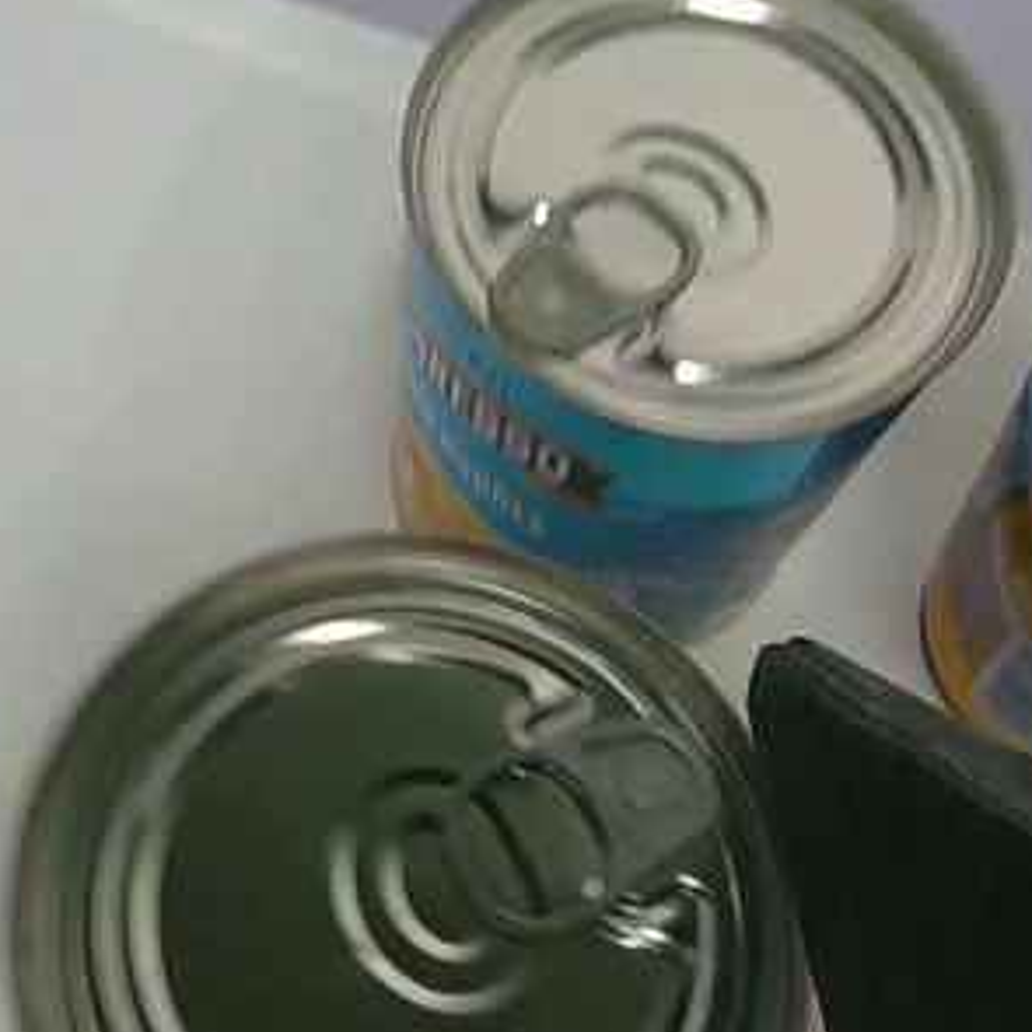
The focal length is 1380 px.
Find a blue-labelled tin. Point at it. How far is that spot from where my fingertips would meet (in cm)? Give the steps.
Where the fingertips would meet: at (363, 659), depth ≈ 14.9 cm
Blue-labelled tin: at (711, 208), depth ≈ 19.2 cm
Forward = object depth − fingertip depth = 19.2 − 14.9 = 4.3 cm
Right of the fingertips ≈ 4.9 cm
Down from the fingertips ≈ -5.8 cm
Distance = √(forward² + right² + down²) = √(4.3² + 4.9² + (-5.8)²) = 8.7 cm
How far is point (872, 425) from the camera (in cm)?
18.4
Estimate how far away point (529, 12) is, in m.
0.20
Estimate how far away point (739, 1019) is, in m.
0.14
